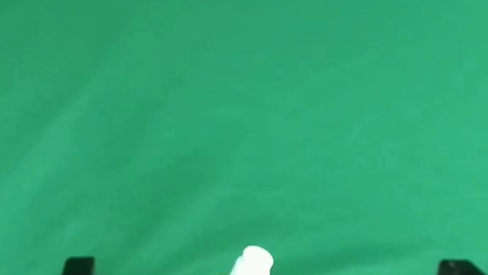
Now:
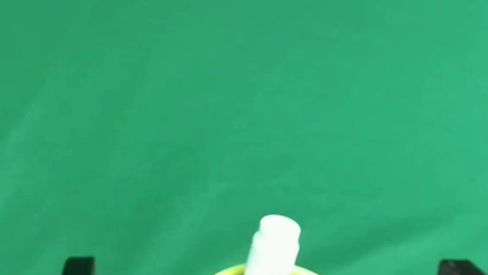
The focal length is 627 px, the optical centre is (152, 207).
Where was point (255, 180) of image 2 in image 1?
[255, 190]
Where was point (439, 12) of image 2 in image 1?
[455, 61]
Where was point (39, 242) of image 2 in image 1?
[66, 215]
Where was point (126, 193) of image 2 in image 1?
[145, 184]
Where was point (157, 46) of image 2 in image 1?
[195, 57]
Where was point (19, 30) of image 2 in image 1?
[78, 24]
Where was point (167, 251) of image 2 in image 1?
[169, 239]
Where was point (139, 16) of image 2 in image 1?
[185, 26]
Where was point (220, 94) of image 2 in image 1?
[241, 109]
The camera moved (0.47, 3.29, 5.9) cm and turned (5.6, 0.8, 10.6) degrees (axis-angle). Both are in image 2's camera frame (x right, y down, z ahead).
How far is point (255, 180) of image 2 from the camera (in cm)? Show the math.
Same point in image 1: (255, 190)
Lens distortion: small
Without the rotation = (255, 190) rotated by (-5.6, -0.8, -10.6) degrees = (247, 233)
Disparity in y = 233 - 180 = 53 px
Pixels from centre = 233 - 207 = 26 px
Depth = (focal length × move down - pixels from centre × move ahead) / disparity = (627 × 3.29 - 26 × 5.9) / 53 = (2062.83 - 153.4) / 53 = 1909.43 / 53 = 36.0 cm
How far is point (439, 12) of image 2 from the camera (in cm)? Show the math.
Same point in image 1: (455, 61)
Lens distortion: small
Without the rotation = (455, 61) rotated by (-5.6, -0.8, -10.6) degrees = (412, 74)
Disparity in y = 74 - 12 = 62 px
Pixels from centre = 74 - 207 = -133 px
Depth = (focal length × move down - pixels from centre × move ahead) / disparity = (627 × 3.29 - (-133) × 5.9) / 62 = (2062.83 - (-784.7)) / 62 = 2847.53 / 62 = 45.9 cm
